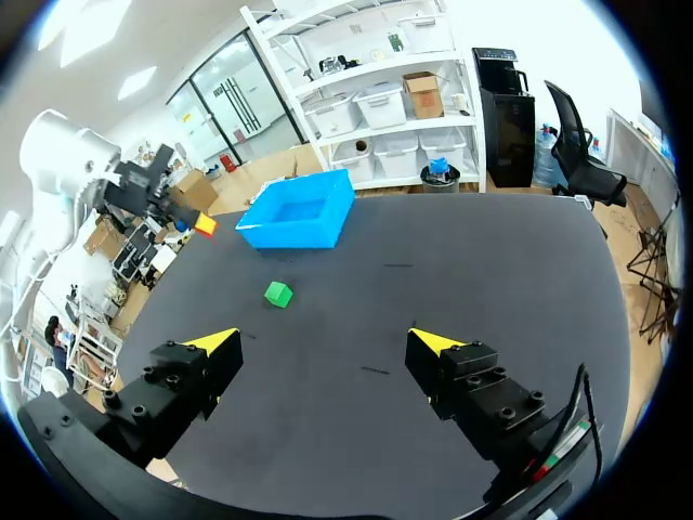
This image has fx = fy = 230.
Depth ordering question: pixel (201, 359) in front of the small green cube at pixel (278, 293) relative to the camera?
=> yep
